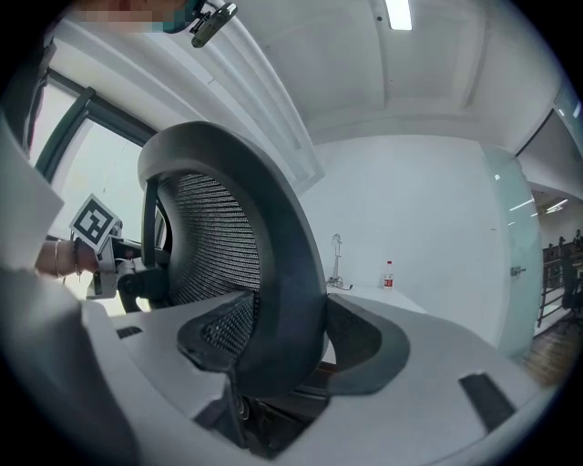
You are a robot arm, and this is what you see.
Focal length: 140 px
Kindly provide the distance between the surface at <325, 212> and the small bottle @ <389, 274>. (in cm) Answer in a sentence. -> It's about 80.3 centimetres.
Please report the distance between the lens and the small bottle @ <389, 274>. (in cm) Answer in a sentence. -> It's 92.0 centimetres away.
what is distance of the surface at <325, 212> to the camera
(in cm) Answer in a sentence. -> I'd say 135.5 centimetres.
Let me know whether the surface at <388, 216> is farther from the camera than 84 centimetres. Reply YES or NO. -> YES
Quick one: the surface at <390, 274> or the surface at <318, 167>, which is farther out from the camera? Answer in a sentence. -> That would be the surface at <318, 167>.
Measure the surface at <301, 127> to the surface at <357, 268>, straight line. (in cm) Tell me briefly. -> Estimated: 121.8 centimetres.
How far back from the lens is the surface at <301, 127>, in cm? Tell me briefly. -> Close to 89.0 centimetres.
What depth would a depth sensor at the camera report for the surface at <357, 268>, in cm? Answer in a sentence. -> It's about 108.6 centimetres away.
